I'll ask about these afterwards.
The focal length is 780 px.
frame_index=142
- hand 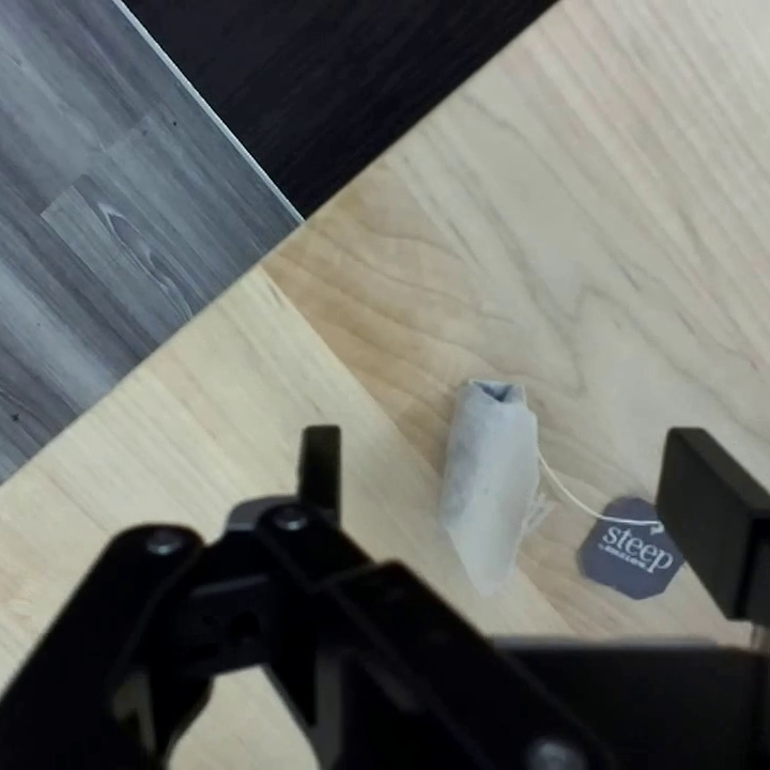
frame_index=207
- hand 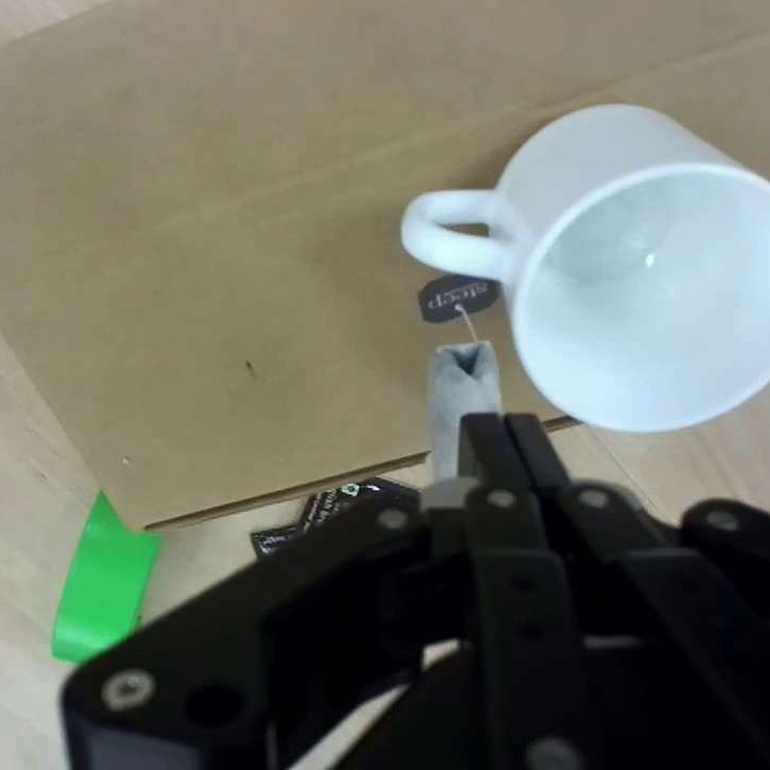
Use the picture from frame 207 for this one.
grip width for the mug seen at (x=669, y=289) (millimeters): 69
